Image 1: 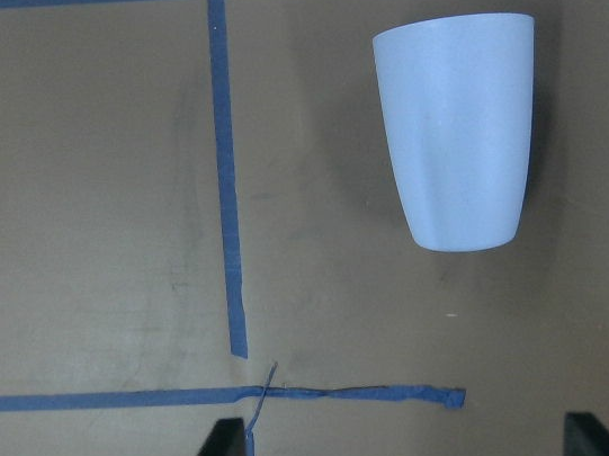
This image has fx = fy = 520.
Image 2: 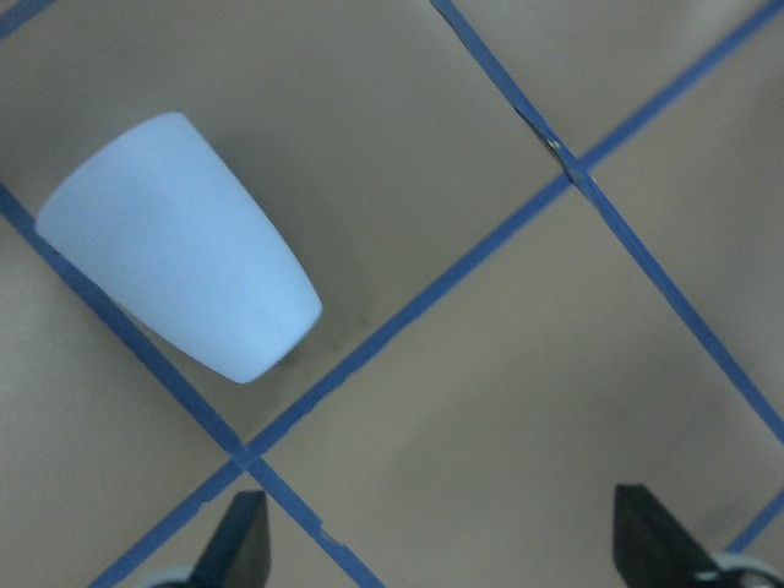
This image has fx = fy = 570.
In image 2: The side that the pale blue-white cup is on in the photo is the left.
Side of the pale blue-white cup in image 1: right.
